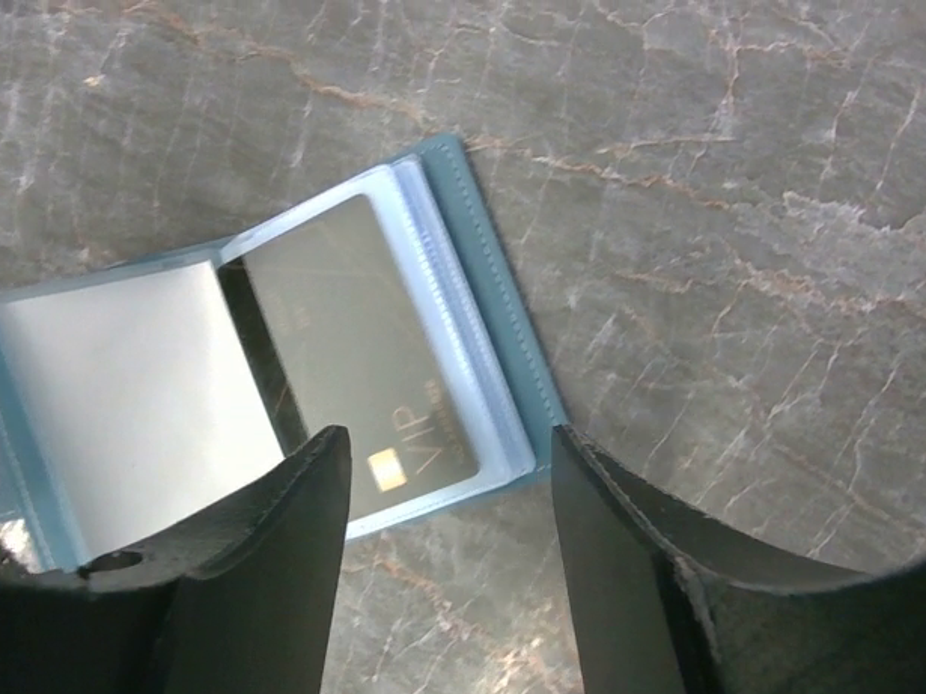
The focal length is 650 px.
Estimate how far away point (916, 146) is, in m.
0.166
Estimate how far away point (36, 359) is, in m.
0.168
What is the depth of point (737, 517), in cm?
18.0
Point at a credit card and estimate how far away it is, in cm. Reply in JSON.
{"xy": [341, 357], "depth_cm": 18.7}
